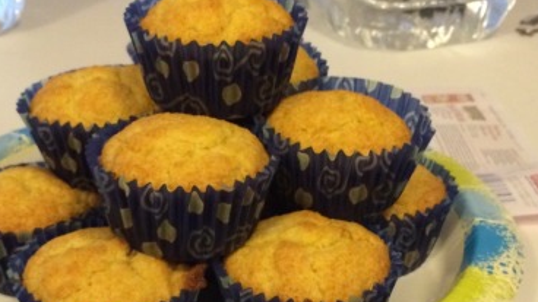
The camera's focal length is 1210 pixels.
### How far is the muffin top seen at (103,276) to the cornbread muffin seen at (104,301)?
1.2 cm

